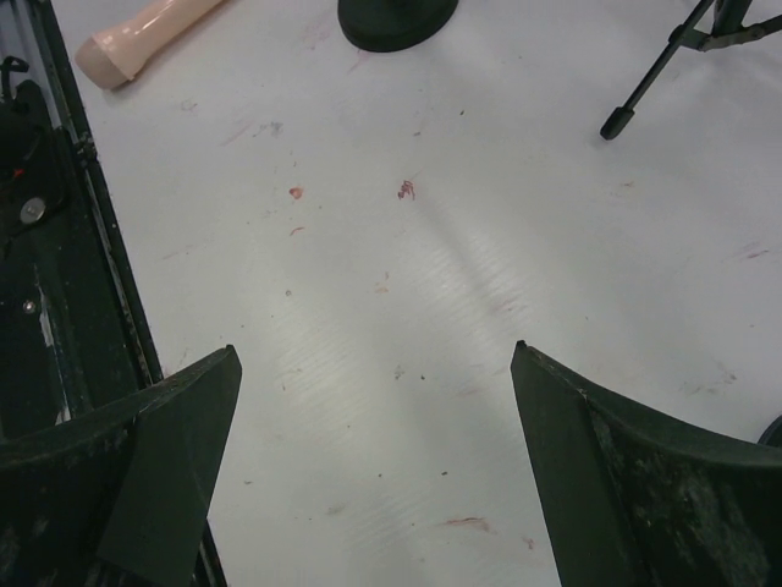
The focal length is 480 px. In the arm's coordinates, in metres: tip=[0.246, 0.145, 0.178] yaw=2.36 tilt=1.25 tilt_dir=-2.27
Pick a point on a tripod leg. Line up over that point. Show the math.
Tripod leg: pixel (620, 116)
Going straight down, the gripper lands at: (451, 420)
Error right in the image ≈ 0.127 m
Error up in the image ≈ 0.188 m
Image right, in the arm's axes = (cos(yaw), sin(yaw)) = (cos(2.36), sin(2.36)) = (-0.710, 0.704)
Image up, in the arm's axes = (-sin(yaw), cos(yaw)) = (-0.704, -0.710)
Move = error right · image right + error up · image up = 0.127 · (-0.710, 0.704) + 0.188 · (-0.704, -0.710) = (-0.223, -0.044) m
Goal = tip + move = (0.246, 0.145) + (-0.223, -0.044) = (0.023, 0.101) m
Length of the move = √((-0.223)² + (-0.044)²) = 0.227 m
Lined up already (within 0.02 m)? 0.227 ≥ 0.02, so no
